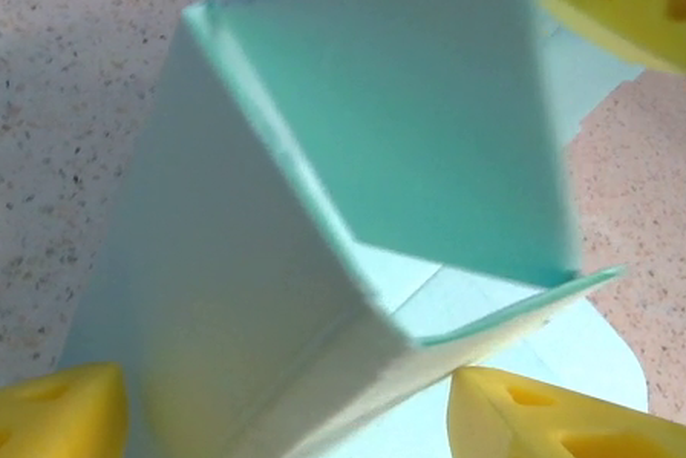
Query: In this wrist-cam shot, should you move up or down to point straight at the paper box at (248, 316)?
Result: up
